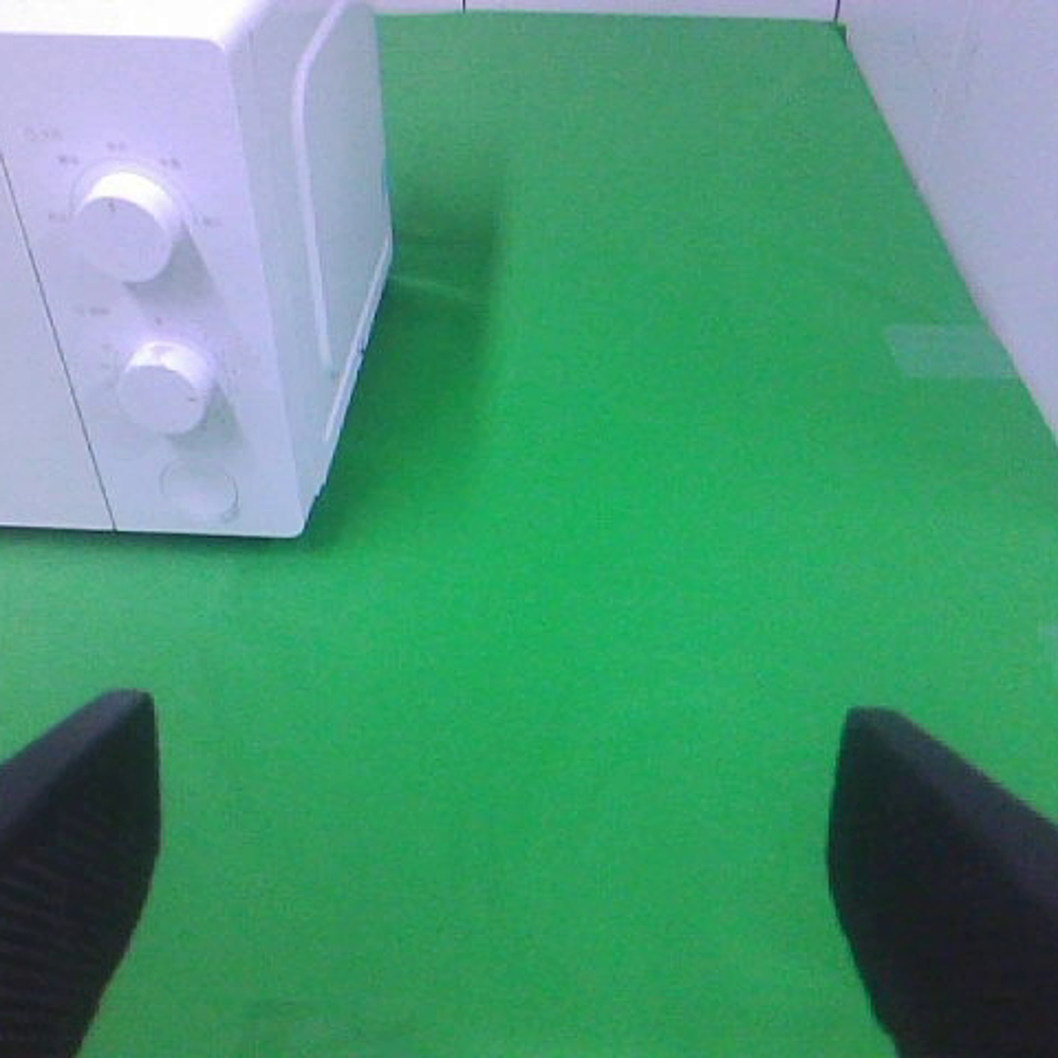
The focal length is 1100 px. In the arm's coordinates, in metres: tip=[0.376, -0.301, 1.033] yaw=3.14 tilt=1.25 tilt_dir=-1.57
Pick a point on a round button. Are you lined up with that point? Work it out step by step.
Round button: at (126, 214)
Where the gripper would land if lowered vertically: below the picture
Error right in the picture ≈ -0.133 m
Error up in the picture ≈ 0.306 m
Picture right, in the arm's axes = (cos(yaw), sin(yaw)) = (cos(3.14), sin(3.14)) = (-1.000, 0.002)
Picture up, in the arm's axes = (-sin(yaw), cos(yaw)) = (-0.002, -1.000)
Move = error right × picture right + error up × picture up = -0.133 × (-1.000, 0.002) + 0.306 × (-0.002, -1.000) = (0.132, -0.306) m
New position = tip + move = (0.376, -0.301) + (0.132, -0.306) = (0.508, -0.607) m
Length of the move = √(0.132² + (-0.306)²) = 0.333 m
Lined up (within 0.02 m)? 0.333 ≥ 0.02, so no
